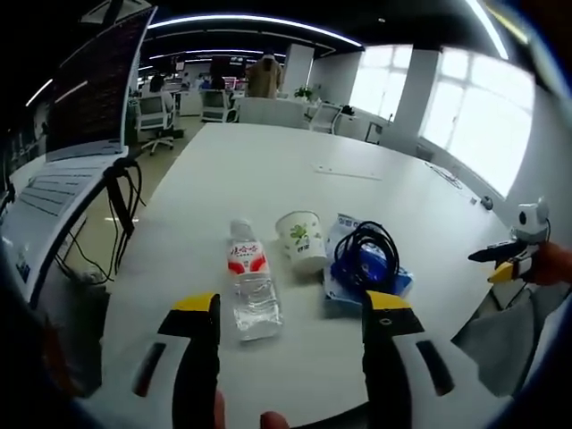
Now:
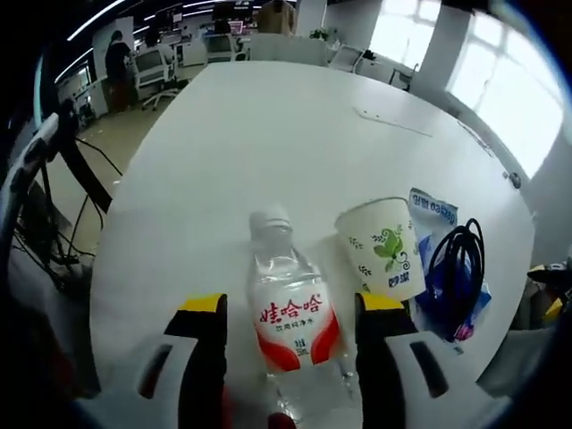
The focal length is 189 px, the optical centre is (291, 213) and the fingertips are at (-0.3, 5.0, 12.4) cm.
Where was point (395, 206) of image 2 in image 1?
[305, 215]
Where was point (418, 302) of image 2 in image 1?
[331, 275]
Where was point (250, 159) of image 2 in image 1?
[234, 197]
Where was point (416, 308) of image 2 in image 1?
[330, 278]
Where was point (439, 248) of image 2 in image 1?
[342, 241]
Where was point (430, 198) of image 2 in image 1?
[353, 220]
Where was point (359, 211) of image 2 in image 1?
[285, 218]
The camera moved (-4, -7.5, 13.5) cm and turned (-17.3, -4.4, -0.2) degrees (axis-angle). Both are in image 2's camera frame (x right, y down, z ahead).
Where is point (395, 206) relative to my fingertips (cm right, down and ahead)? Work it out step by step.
Same point in image 1: (305, 215)
Lens distortion: too large to triangulate
Depth by eye ≈ 13.0 cm
Right of the camera ≈ 8.0 cm
Down from the camera ≈ -0.5 cm
Offset = (right, down, depth) − fingertips = (8.0, -0.5, 13.0) − (-0.3, 5.0, 12.4) = (8.3, -5.5, 0.6) cm
Between the fingers? no
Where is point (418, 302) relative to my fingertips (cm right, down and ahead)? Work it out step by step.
Same point in image 1: (331, 275)
Lens distortion: too large to triangulate
Depth by eye ≈ 13.4 cm
Right of the camera ≈ 12.1 cm
Down from the camera ≈ 8.5 cm
Offset = (right, down, depth) − fingertips = (12.1, 8.5, 13.4) − (-0.3, 5.0, 12.4) = (12.4, 3.5, 1.0) cm
Between the fingers? no
